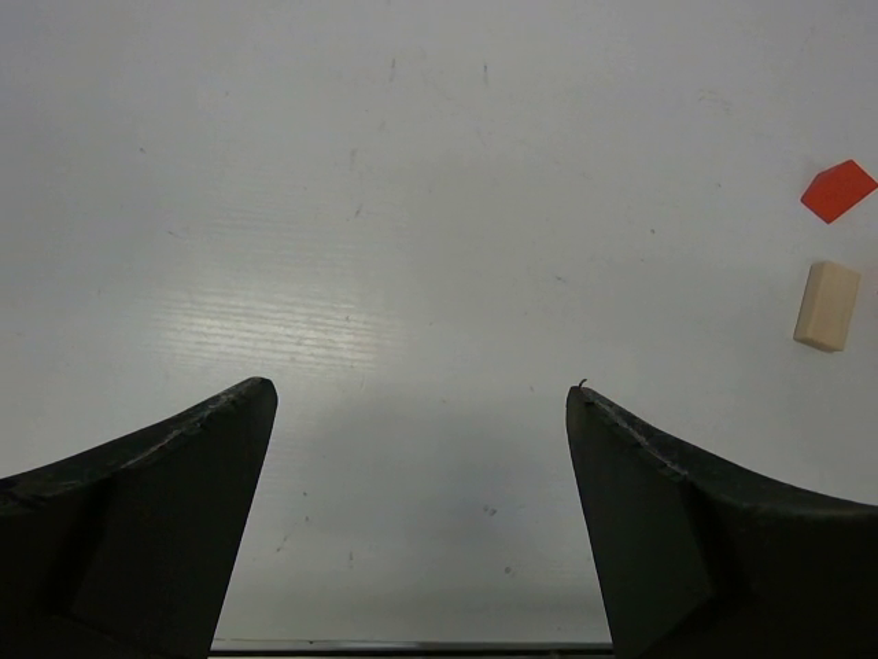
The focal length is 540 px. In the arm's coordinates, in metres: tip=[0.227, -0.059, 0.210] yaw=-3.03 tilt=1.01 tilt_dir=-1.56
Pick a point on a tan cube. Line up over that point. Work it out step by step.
Tan cube: at (830, 291)
Spot straight below the gripper: (382, 398)
Error right in the image: about 0.317 m
Error up in the image: about 0.078 m
Image right, in the arm's axes = (cos(yaw), sin(yaw)) = (cos(-3.03), sin(-3.03)) = (-0.994, -0.111)
Image up, in the arm's axes = (-sin(yaw), cos(yaw)) = (0.111, -0.994)
Move = error right * image right + error up * image up = 0.317 * (-0.994, -0.111) + 0.078 * (0.111, -0.994) = (-0.306, -0.113) m
Goal = tip + move = (0.227, -0.059) + (-0.306, -0.113) = (-0.079, -0.172) m
Length of the move = sqrt((-0.306)^2 + (-0.113)^2) = 0.326 m
Lined up before the move (within 0.02 m)? 0.326 >= 0.02, so no
